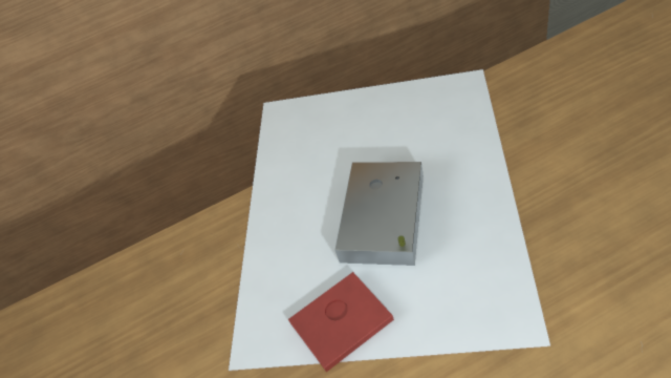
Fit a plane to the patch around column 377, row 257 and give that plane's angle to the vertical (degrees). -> 0
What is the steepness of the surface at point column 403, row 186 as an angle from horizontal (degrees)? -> 0
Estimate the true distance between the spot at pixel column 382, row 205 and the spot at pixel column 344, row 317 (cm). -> 14.4
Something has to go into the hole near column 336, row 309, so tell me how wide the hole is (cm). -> 2.5
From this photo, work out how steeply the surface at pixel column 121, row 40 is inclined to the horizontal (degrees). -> 90
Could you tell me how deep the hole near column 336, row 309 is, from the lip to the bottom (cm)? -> 0.4
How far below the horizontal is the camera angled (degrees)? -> 49
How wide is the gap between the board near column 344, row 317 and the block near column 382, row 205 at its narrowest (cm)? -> 1.7
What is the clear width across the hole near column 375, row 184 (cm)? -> 1.6
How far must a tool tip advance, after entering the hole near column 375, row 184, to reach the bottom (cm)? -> 0.5
